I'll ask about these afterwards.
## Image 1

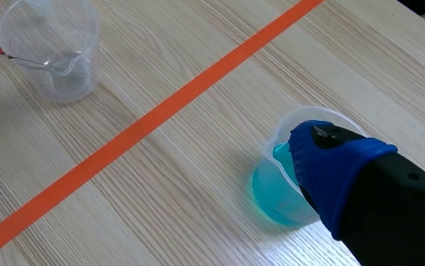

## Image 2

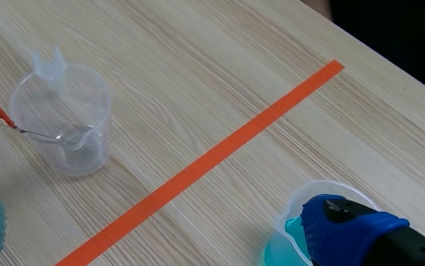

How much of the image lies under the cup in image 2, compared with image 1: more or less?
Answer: Less.
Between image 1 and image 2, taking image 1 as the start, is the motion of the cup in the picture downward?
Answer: Yes.
